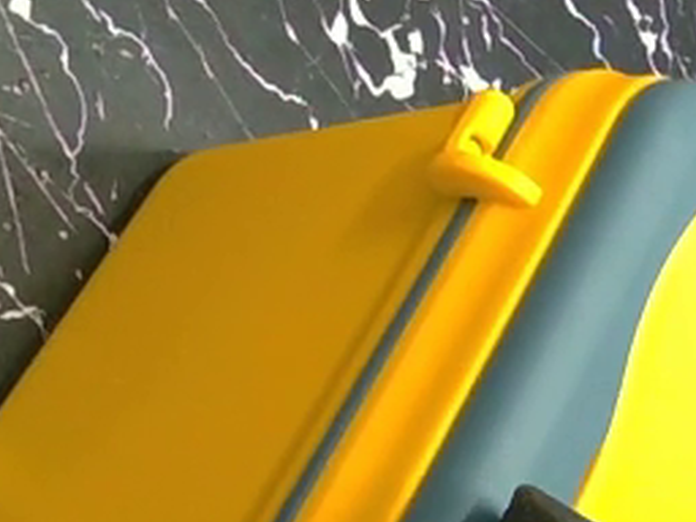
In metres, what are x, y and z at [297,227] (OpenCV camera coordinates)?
(-0.010, -0.006, 0.211)

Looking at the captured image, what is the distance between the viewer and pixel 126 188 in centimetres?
28.6

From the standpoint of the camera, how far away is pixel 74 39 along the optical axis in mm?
276

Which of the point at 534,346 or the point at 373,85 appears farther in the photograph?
the point at 373,85

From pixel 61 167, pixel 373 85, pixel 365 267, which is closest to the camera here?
pixel 365 267

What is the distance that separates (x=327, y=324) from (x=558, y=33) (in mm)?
264

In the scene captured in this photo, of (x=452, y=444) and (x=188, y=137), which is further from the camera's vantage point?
(x=188, y=137)

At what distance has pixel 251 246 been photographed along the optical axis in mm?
217

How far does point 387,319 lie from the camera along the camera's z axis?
17.1 centimetres

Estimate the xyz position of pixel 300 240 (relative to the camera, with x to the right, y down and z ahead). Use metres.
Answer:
(-0.009, -0.004, 0.206)

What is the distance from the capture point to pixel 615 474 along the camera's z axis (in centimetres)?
16.9

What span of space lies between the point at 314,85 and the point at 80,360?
0.135m

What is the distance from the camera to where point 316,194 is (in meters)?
0.215

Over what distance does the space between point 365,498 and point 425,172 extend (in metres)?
0.065

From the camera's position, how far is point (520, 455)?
15.3 cm

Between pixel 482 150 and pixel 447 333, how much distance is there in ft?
0.118

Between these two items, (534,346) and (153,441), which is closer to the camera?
(534,346)

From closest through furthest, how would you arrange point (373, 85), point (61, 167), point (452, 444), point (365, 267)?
point (452, 444) → point (365, 267) → point (61, 167) → point (373, 85)

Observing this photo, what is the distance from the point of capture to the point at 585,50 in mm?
426

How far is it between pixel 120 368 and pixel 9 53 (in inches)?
3.75

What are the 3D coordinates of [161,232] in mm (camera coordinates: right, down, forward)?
(-44, -7, 250)

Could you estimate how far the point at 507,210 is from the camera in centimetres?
17.5

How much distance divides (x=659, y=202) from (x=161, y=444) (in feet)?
0.304
